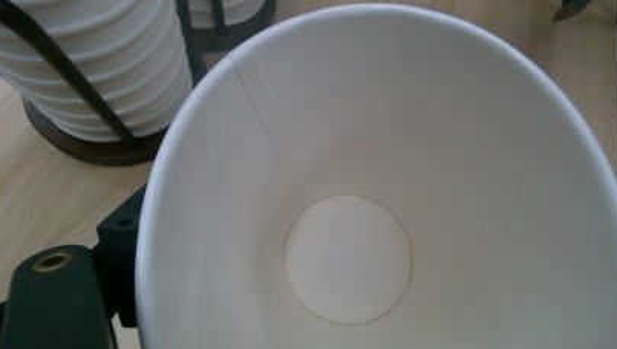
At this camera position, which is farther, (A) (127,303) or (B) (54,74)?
(B) (54,74)

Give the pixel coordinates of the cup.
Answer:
(383, 178)

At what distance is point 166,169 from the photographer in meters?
0.06

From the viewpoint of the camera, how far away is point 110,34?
0.13m

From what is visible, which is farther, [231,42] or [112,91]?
[231,42]

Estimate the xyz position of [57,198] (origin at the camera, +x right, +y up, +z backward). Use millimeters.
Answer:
(-143, -14, -190)

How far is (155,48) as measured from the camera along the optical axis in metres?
0.15

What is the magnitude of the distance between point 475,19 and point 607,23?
151mm

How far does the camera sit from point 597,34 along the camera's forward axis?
32.2 cm

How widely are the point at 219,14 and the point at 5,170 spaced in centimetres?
15.7

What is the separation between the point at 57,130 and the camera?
191 millimetres

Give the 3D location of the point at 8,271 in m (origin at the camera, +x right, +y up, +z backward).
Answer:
(-0.156, -0.050, -0.173)

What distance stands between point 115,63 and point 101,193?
0.09 meters

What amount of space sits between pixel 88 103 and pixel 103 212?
7.6 centimetres

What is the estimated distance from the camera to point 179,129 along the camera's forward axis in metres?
0.07

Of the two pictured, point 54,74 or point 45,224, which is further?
point 45,224

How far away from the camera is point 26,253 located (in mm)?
177

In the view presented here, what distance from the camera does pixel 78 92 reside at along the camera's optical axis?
13.3 centimetres
